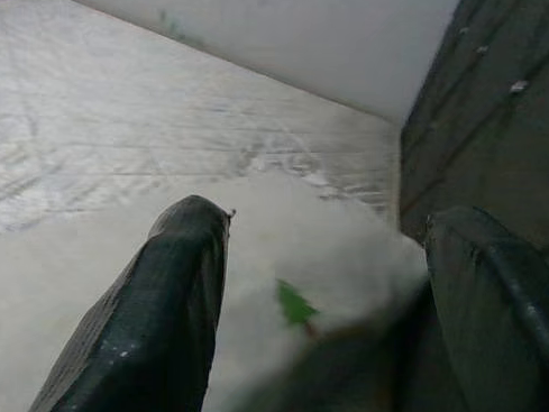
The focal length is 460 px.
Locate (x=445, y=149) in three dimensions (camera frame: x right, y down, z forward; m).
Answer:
(0.284, -0.093, 0.747)

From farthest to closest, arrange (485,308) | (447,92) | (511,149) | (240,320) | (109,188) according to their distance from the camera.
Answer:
(447,92), (109,188), (511,149), (240,320), (485,308)

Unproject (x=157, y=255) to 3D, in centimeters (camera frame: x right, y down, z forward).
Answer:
(-1.8, 0.8, 7.2)

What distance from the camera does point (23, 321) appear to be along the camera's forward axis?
1.067 ft

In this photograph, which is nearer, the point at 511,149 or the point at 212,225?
the point at 212,225

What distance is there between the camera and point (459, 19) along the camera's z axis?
1.091m

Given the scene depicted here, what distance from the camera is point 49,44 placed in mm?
1133

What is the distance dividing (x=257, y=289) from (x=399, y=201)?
0.620 m

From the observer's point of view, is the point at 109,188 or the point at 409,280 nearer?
the point at 409,280

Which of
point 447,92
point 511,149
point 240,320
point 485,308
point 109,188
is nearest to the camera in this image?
point 485,308

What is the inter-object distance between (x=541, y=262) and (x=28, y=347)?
325 millimetres

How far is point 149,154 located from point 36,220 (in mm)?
261

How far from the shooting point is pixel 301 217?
0.509 meters

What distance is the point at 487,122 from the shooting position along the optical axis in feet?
1.942

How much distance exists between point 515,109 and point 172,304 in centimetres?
55.5

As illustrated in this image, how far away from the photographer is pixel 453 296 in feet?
0.290

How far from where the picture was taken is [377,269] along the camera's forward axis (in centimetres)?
49.2

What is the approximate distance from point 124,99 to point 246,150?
0.294m

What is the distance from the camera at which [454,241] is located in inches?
3.42

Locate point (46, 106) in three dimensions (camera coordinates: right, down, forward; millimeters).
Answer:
(-431, -189, 880)

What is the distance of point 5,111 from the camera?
82.5 centimetres

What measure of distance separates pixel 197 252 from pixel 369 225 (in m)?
0.493
